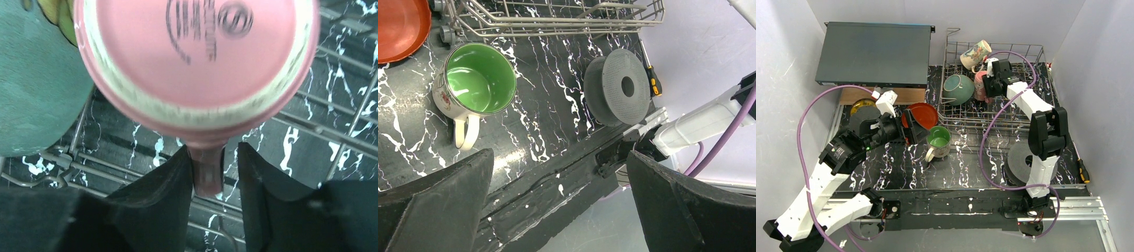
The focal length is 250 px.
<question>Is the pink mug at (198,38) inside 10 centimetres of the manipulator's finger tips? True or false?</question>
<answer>true</answer>
